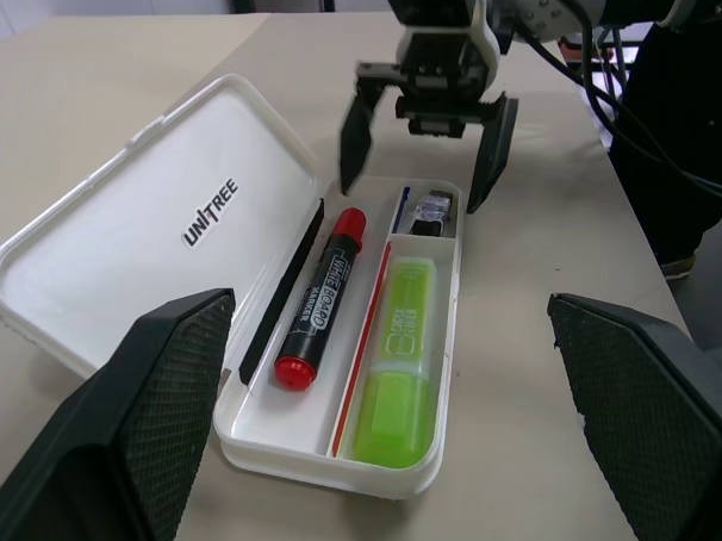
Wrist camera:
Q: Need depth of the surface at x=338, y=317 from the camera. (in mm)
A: 244 mm, roughly.
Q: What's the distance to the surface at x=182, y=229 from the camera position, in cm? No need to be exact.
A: Somewhere near 22 cm.
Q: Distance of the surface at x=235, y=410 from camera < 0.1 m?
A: Nope
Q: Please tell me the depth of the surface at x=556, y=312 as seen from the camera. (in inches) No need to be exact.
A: Maybe 4 in.
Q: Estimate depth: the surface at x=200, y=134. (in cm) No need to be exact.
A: I'd say 24 cm.
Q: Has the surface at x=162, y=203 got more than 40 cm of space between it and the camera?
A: Nope
